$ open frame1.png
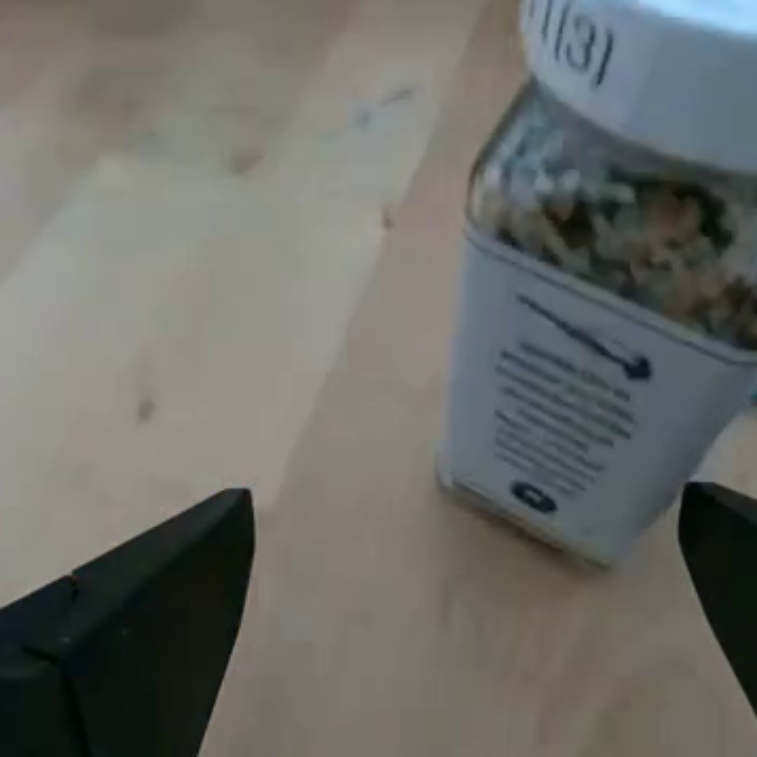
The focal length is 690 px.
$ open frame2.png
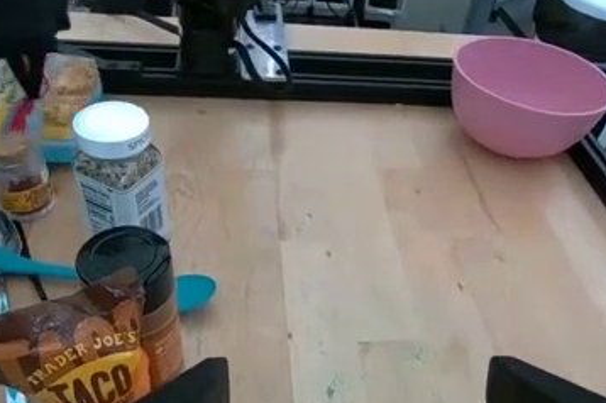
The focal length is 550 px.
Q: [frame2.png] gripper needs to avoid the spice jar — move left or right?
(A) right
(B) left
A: (A)
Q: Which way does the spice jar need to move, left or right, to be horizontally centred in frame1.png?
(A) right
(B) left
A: (B)
